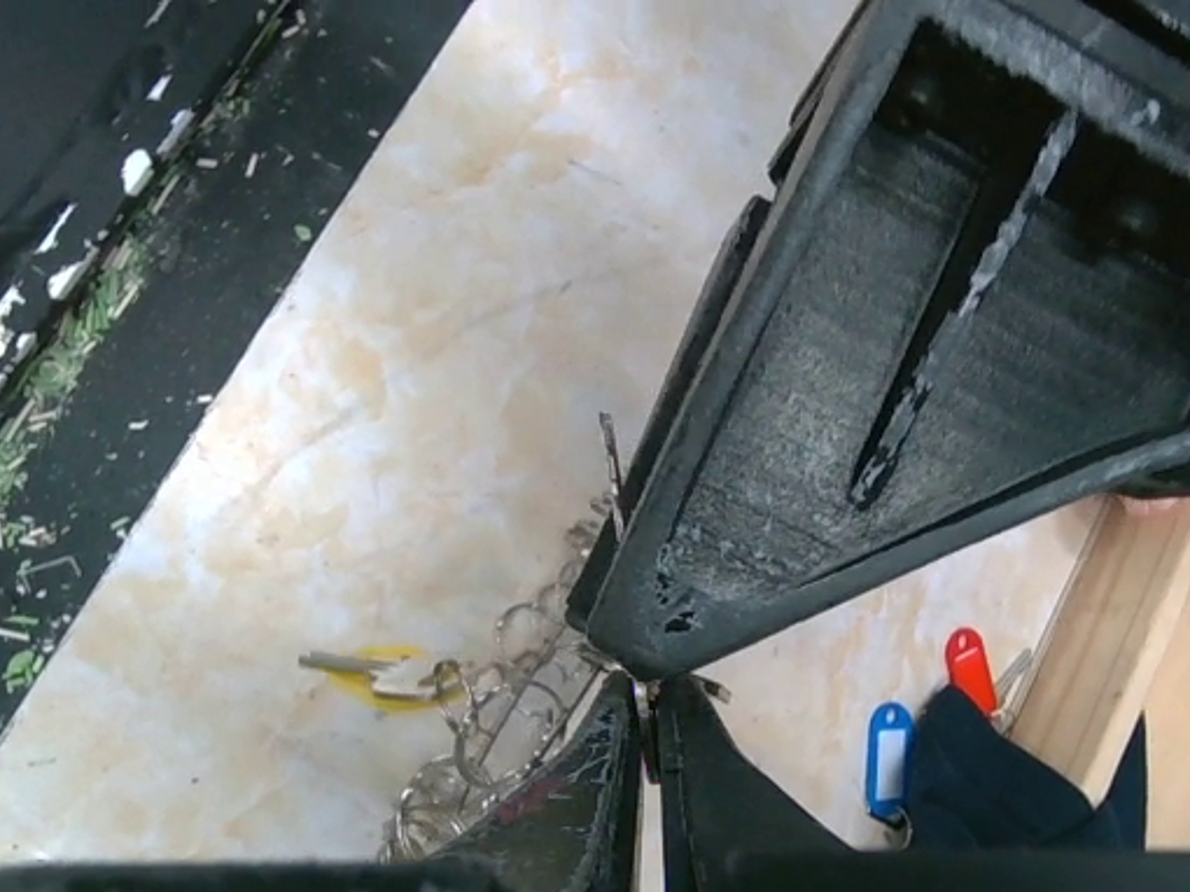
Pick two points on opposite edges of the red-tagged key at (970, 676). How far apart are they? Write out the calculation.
Real span ≈ 3.7 cm
Endpoints: (958, 632), (980, 710)
Span in the image = √((980 − 958)² + (710 − 632)²) = 81 px
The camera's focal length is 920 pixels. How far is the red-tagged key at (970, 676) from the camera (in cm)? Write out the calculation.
Depth = focal length × real span / span in the image = 920 × 3.7 / 81 = 42.0 cm
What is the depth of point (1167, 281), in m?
0.11
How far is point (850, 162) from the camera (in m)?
0.11
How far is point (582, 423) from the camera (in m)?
0.31
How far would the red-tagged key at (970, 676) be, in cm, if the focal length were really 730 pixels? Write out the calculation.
Depth = focal length × real span / span in the image = 730 × 3.7 / 81 = 33.3 cm
